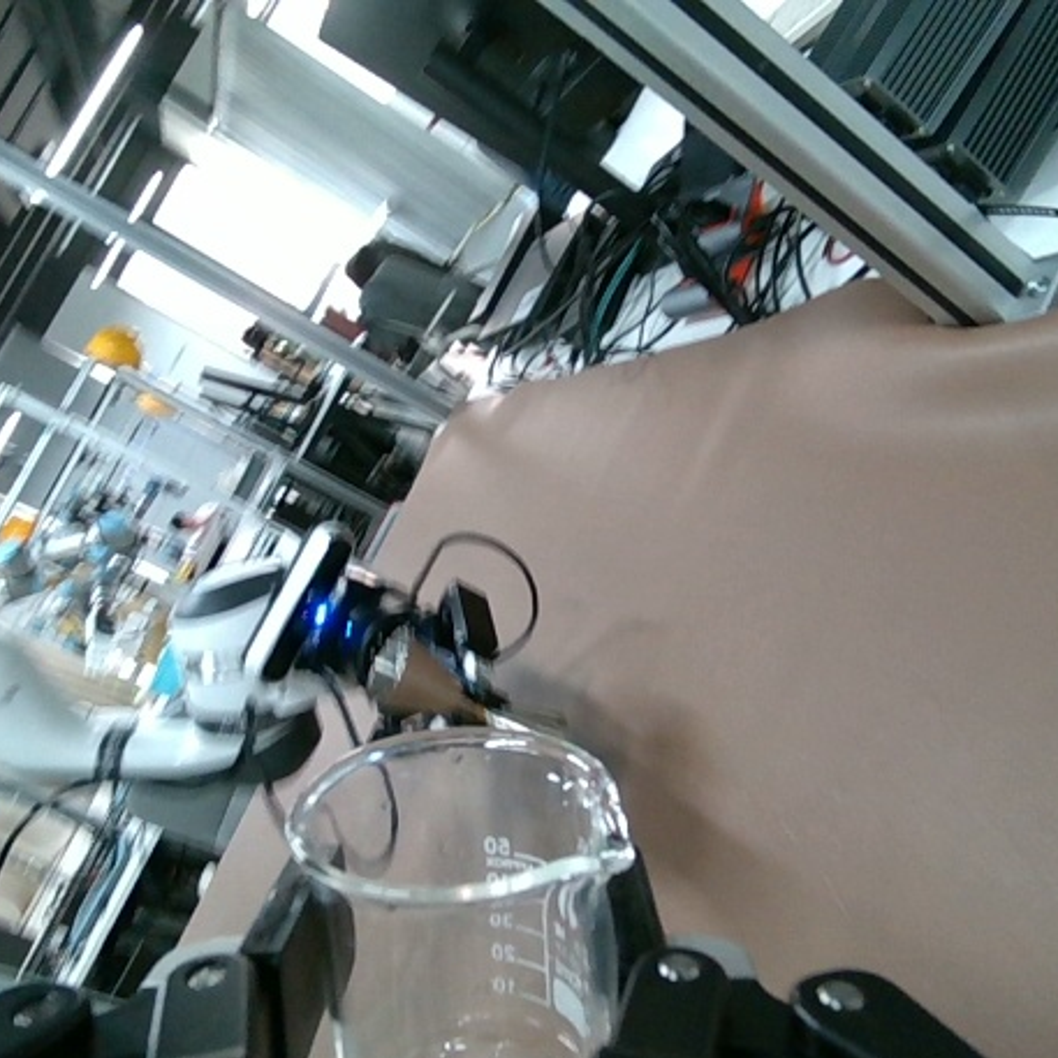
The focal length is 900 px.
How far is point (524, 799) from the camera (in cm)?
16.0
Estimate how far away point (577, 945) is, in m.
0.132
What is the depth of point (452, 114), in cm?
111.8
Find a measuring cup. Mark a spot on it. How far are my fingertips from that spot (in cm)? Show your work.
Where the fingertips would meet: at (470, 885), depth ≈ 16.4 cm
Measuring cup: at (459, 855), depth ≈ 16.3 cm
Forward = object depth - fingertip depth = 16.3 - 16.4 = -0.1 cm
Right of the fingertips ≈ -0.2 cm
Down from the fingertips ≈ -0.6 cm
Distance = sqrt(forward^2 + right^2 + down^2) = sqrt((-0.1)^2 + (-0.2)^2 + (-0.6)^2) = 0.6 cm
